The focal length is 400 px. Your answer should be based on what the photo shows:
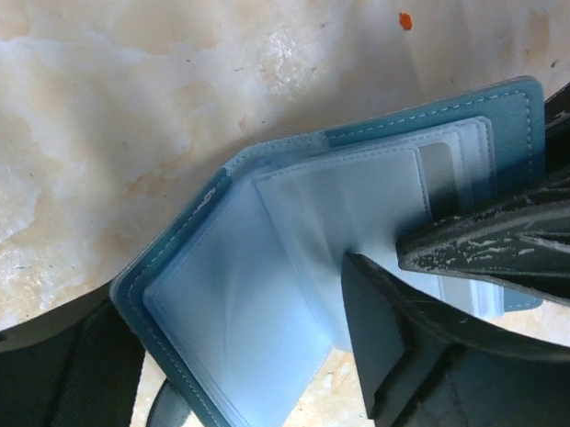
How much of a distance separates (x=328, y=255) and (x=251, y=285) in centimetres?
3.1

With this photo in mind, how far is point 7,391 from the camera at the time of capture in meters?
0.057

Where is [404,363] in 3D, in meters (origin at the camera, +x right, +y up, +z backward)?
(0.029, -0.036, -0.099)

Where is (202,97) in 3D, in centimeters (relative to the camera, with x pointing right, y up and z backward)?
(-2.9, 4.1, -13.7)

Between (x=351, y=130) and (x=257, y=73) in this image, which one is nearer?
(x=351, y=130)

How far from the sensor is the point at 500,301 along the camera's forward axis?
0.157m

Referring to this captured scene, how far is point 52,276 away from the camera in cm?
13.8

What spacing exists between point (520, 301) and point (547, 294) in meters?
0.026

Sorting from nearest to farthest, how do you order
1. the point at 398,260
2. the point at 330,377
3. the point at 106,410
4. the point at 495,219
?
the point at 106,410 < the point at 495,219 < the point at 398,260 < the point at 330,377

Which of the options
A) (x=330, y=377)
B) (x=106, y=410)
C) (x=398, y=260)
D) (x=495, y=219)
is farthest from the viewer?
(x=330, y=377)

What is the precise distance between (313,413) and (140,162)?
0.154 metres

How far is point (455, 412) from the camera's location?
74 mm

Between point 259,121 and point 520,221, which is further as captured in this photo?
point 259,121

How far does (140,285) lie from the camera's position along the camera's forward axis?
10.3cm

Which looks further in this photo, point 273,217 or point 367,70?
point 367,70

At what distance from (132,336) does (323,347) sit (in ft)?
0.259

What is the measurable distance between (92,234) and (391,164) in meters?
0.105

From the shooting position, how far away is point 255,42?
0.137 meters

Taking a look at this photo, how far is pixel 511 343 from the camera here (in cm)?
7.6

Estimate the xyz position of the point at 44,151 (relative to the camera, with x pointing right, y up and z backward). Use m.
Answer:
(-0.079, 0.020, -0.125)

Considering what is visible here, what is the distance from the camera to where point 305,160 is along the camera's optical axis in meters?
0.123

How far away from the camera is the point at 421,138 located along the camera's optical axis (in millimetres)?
116

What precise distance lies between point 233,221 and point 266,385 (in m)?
0.060
